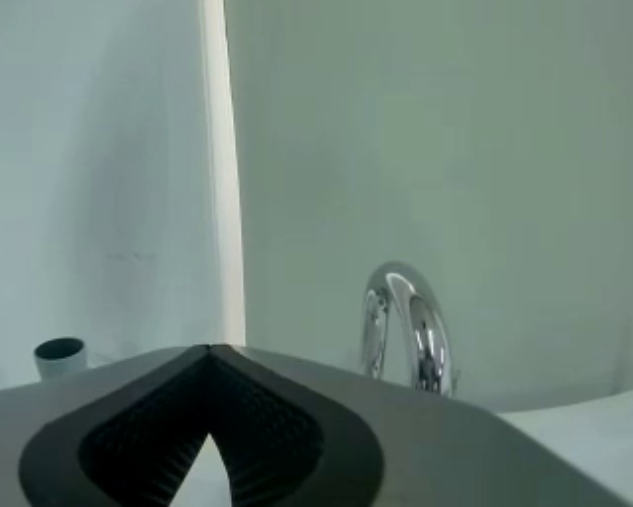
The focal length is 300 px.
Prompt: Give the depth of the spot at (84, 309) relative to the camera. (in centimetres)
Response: Around 45.0 centimeters.

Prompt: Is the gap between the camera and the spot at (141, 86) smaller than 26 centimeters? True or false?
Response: false

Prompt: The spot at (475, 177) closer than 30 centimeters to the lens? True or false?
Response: false

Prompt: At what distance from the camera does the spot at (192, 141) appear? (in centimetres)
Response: The spot at (192, 141) sits about 39.9 centimeters away.

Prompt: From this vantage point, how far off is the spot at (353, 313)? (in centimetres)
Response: Roughly 49.9 centimeters from the viewpoint.

